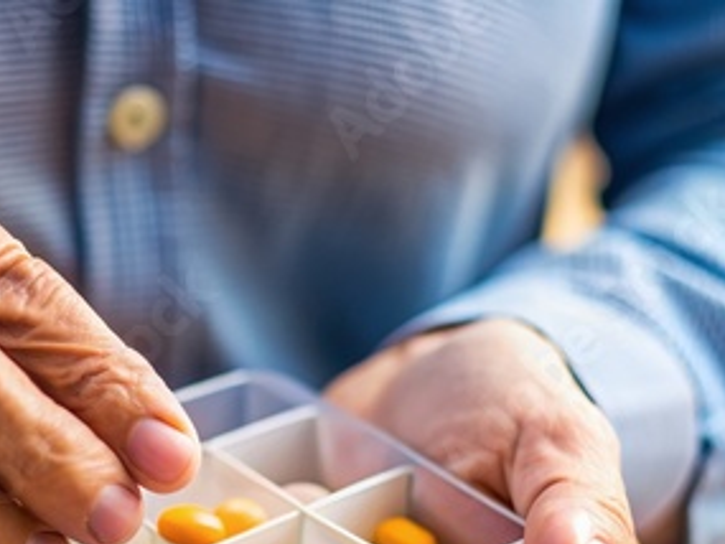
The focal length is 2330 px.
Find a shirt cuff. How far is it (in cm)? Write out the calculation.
Location: (606, 380)
Edge pixels: (497, 278), (695, 469)
Size in pixels = sqrt((695 - 497)^2 + (469 - 278)^2) = 275 px
Real size: about 6.7 cm
Depth = focal length * real size / size in pixels = 2330 * 6.7 / 275 = 56.8 cm
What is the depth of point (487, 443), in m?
0.54
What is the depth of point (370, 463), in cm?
54.9
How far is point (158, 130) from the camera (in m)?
0.58
